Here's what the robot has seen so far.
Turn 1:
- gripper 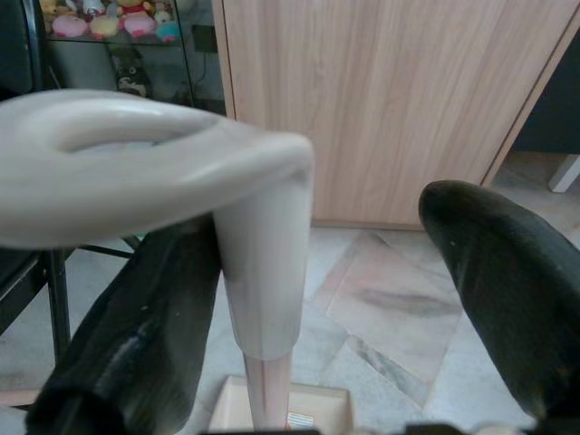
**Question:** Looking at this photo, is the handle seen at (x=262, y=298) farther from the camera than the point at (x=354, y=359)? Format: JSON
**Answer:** {"answer": false}

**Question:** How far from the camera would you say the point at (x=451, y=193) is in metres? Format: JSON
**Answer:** {"answer_m": 0.090}

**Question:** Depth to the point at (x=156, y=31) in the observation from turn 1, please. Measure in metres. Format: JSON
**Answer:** {"answer_m": 0.874}

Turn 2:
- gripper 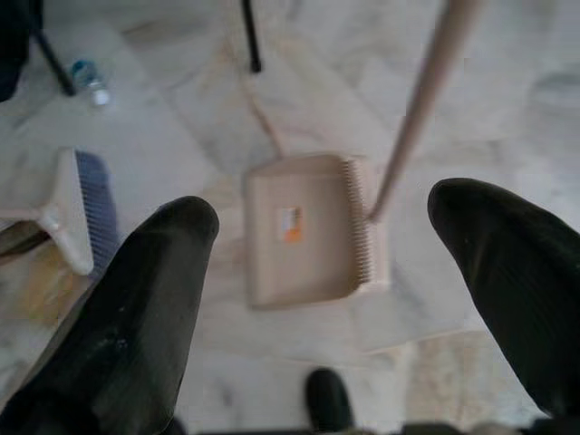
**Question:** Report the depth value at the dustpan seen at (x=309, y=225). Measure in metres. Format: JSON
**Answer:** {"answer_m": 0.682}

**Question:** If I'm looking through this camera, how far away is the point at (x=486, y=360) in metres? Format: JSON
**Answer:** {"answer_m": 0.597}

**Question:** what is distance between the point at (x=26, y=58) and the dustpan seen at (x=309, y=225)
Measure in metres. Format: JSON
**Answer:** {"answer_m": 0.781}

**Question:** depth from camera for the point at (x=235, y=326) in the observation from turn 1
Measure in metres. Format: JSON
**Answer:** {"answer_m": 0.110}

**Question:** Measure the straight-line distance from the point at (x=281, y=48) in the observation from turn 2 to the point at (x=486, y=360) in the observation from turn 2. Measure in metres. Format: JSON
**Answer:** {"answer_m": 0.729}

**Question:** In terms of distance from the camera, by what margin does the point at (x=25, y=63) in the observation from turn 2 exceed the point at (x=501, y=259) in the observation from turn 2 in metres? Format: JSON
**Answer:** {"answer_m": 0.787}

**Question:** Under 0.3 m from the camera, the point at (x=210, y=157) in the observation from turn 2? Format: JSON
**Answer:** {"answer": false}

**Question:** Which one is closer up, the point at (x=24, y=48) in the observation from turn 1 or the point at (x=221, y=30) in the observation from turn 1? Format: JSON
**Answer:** {"answer": "point at (x=24, y=48) in the observation from turn 1"}

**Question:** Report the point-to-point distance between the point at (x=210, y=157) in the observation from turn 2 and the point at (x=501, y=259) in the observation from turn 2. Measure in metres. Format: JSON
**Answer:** {"answer_m": 0.723}

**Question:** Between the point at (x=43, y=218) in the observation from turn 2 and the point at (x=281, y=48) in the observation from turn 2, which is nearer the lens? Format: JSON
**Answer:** {"answer": "point at (x=43, y=218) in the observation from turn 2"}

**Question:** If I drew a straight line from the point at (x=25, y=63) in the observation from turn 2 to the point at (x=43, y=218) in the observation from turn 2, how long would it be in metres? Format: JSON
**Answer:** {"answer_m": 0.528}

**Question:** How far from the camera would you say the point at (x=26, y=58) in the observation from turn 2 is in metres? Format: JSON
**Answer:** {"answer_m": 0.860}

